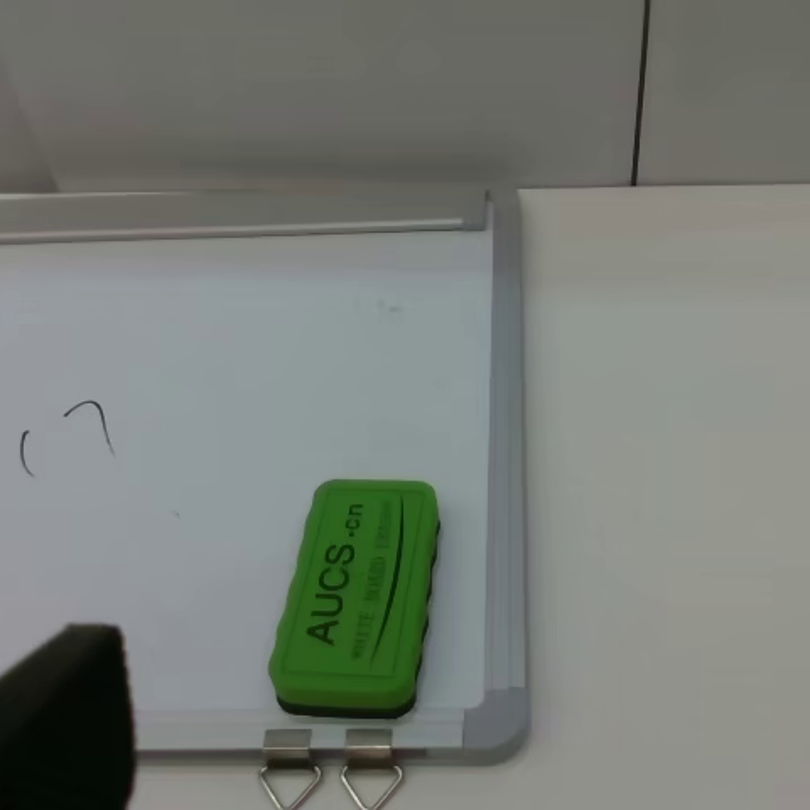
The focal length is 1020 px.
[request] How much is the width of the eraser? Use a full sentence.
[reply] The physical width of the eraser comes out to 5.9 centimeters.
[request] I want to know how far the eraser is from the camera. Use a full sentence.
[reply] The photo places the eraser at a depth of 42.4 centimeters.
